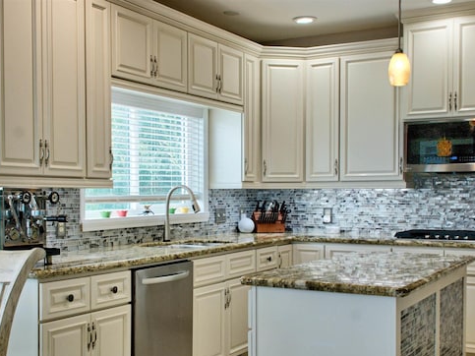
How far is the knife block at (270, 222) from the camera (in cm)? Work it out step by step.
Opposite edges: (252, 219), (285, 219)
Actual size ~ 28.7 cm
Apparent size = 285 - 252 = 33 px
Focal length ~ 620 px
Depth = focal length * actual size / apparent size = 620 * 28.7 / 33 = 539.2 cm
